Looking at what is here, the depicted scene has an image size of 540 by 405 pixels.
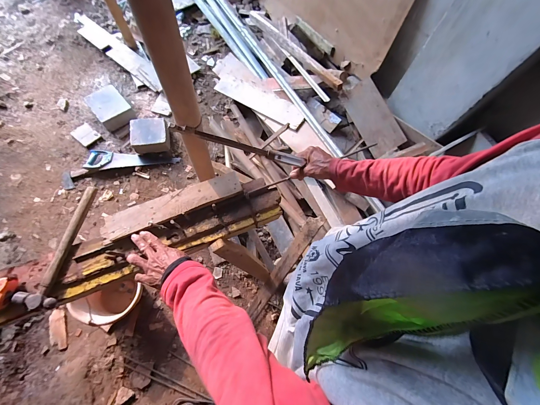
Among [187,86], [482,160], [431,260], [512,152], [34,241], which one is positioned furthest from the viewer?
[34,241]

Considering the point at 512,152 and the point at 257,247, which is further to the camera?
the point at 257,247

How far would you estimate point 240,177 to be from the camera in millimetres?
1517

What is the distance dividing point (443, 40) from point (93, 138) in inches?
81.35

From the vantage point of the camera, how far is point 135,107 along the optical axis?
1.828 meters

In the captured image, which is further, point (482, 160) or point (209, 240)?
point (209, 240)

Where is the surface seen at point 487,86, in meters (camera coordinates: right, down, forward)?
(0.882, -0.472, 0.991)

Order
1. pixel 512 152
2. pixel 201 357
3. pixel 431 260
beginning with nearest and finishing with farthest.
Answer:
pixel 431 260
pixel 512 152
pixel 201 357

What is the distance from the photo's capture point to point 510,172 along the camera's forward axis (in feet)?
0.696

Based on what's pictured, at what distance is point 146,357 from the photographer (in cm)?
121.9

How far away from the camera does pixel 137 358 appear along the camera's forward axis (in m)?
1.204

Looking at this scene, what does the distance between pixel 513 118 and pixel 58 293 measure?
177.3 centimetres

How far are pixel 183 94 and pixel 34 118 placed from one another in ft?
6.565

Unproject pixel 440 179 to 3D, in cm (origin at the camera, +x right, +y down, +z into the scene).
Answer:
(28.4, -3.9, 40.7)

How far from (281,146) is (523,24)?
1.086m

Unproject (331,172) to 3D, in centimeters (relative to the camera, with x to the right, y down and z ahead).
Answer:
(14.4, -6.9, 56.6)

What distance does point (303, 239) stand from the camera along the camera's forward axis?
95.6 centimetres

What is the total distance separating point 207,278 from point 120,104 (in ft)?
5.805

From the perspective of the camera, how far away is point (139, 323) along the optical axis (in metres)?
1.277

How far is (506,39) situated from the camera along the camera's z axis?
2.766 ft

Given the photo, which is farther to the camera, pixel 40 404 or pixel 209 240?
pixel 40 404

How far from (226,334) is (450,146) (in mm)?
1438

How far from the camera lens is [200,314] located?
367 millimetres
